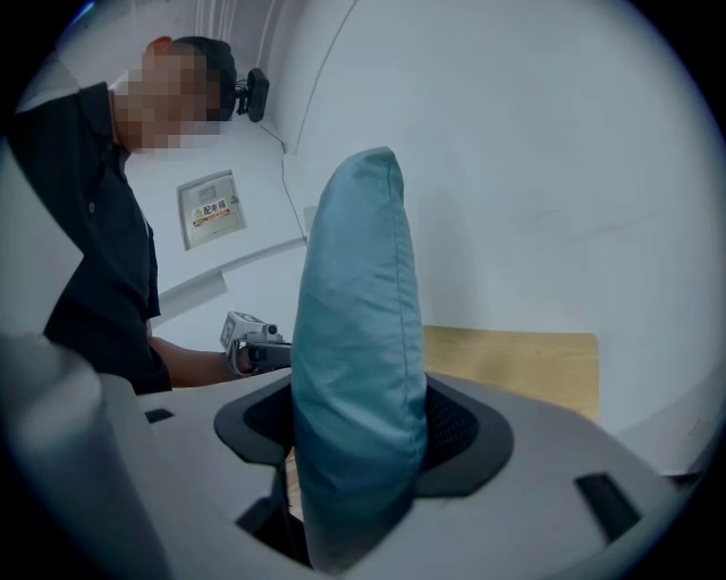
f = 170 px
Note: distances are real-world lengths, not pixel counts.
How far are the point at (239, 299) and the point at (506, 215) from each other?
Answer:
1486mm.
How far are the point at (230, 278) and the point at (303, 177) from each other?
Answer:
927mm.
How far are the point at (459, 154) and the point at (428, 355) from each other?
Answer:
631mm.
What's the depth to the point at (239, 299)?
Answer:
1080mm.
